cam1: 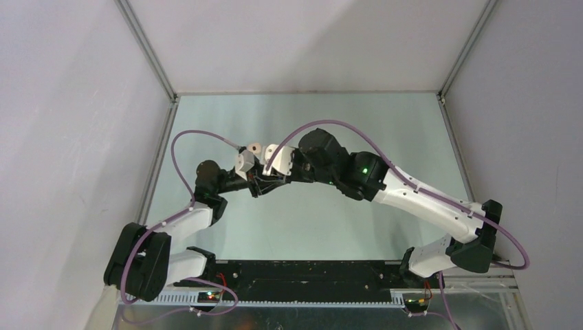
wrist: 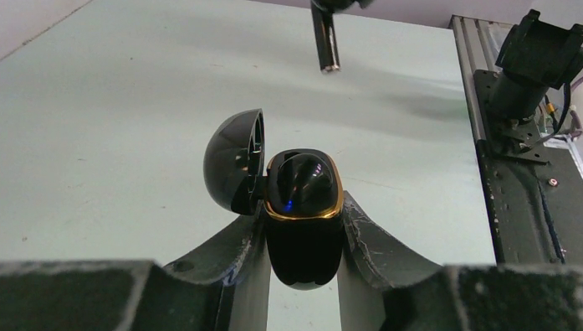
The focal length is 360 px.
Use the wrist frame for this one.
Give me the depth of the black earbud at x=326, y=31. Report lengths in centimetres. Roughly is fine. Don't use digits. ten centimetres
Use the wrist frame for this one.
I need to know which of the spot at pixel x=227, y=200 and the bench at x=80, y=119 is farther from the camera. the bench at x=80, y=119
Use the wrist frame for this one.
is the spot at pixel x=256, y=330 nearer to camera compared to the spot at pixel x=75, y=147 yes
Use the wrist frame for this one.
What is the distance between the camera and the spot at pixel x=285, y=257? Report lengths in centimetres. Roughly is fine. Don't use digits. ten centimetres
